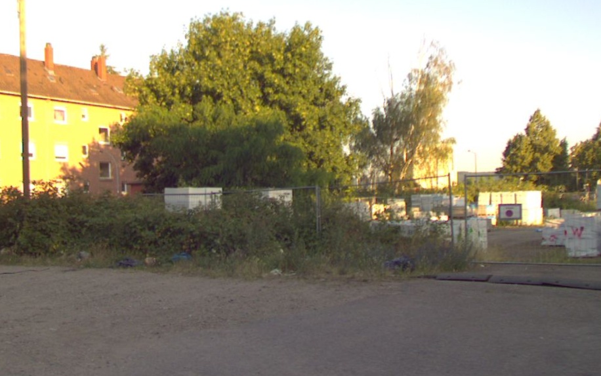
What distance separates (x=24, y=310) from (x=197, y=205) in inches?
342

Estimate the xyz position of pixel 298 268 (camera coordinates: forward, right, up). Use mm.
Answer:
(12663, -67, -1512)

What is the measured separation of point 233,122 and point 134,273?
34.9ft

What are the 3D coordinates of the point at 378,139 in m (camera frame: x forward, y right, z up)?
(47.45, 5.36, 3.28)

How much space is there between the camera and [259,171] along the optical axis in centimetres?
2496

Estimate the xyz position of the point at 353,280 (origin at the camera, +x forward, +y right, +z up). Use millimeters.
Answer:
(11282, 877, -1541)

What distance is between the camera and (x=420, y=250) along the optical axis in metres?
14.0

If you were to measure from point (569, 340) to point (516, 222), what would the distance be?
129 feet

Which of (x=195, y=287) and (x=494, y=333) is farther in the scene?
(x=195, y=287)

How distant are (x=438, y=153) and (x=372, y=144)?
5333 millimetres

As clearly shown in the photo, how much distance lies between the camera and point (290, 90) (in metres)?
31.0

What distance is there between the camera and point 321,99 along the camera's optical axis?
112 feet

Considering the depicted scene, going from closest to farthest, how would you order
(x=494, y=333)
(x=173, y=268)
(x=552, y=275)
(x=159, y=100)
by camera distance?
(x=494, y=333) → (x=552, y=275) → (x=173, y=268) → (x=159, y=100)

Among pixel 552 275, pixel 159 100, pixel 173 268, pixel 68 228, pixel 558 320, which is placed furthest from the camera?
pixel 159 100

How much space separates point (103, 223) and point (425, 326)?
11.2 m

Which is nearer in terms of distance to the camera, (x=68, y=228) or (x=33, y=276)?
(x=33, y=276)

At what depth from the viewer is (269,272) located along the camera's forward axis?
1247 centimetres

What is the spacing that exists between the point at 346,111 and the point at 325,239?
20.1 metres

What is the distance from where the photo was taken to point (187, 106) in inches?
1147

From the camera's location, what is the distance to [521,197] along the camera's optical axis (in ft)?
149

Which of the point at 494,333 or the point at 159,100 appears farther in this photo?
the point at 159,100

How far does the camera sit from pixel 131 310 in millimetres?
8855

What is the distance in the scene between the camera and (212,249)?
14.6m
